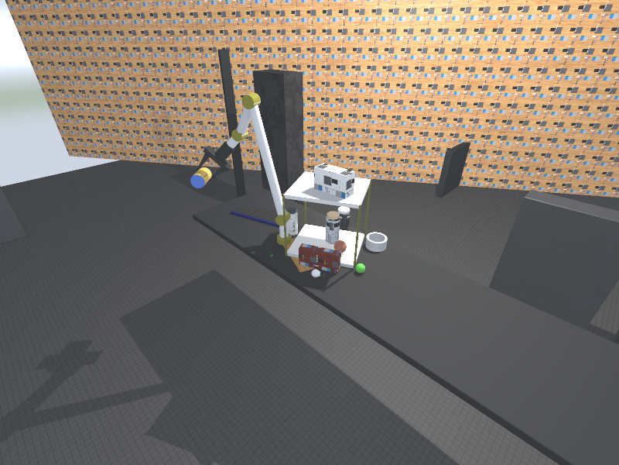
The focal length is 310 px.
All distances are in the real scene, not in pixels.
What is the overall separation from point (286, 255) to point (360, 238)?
37.4 centimetres

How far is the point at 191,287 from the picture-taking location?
2.306m

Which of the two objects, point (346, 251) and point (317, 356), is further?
point (317, 356)

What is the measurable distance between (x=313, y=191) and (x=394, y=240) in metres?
1.740

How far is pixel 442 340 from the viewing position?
1018mm

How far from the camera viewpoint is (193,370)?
1727 mm

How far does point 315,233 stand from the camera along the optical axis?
1549mm

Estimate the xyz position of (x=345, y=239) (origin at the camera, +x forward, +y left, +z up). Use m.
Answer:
(1.501, -0.173, -0.035)

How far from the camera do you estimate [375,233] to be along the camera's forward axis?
1.492 metres

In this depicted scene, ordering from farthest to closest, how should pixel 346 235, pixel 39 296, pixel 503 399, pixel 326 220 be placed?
pixel 39 296 > pixel 346 235 > pixel 326 220 > pixel 503 399

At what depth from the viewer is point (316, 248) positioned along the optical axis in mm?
1315

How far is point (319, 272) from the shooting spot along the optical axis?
127.6cm

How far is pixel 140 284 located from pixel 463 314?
2.188 meters

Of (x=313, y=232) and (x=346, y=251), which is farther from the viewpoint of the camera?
(x=313, y=232)

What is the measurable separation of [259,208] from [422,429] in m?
1.379

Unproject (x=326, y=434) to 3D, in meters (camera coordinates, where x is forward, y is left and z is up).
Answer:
(1.445, -0.077, -0.933)

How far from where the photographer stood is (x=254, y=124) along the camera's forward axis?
123.9cm
